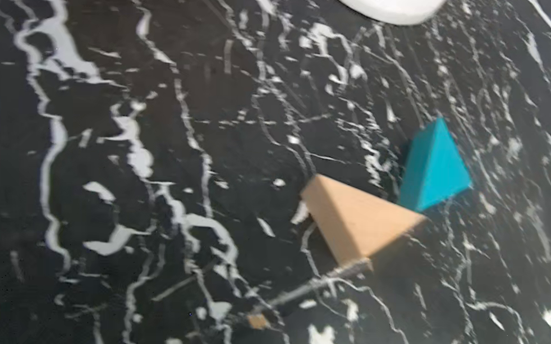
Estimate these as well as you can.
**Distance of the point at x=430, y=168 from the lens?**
0.182m.

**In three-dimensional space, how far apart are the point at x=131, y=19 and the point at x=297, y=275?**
0.143m.

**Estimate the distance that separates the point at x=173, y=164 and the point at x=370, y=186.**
0.099m.

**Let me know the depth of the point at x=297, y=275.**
0.182m.

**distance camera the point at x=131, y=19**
0.212m.

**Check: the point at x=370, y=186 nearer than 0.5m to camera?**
Yes.

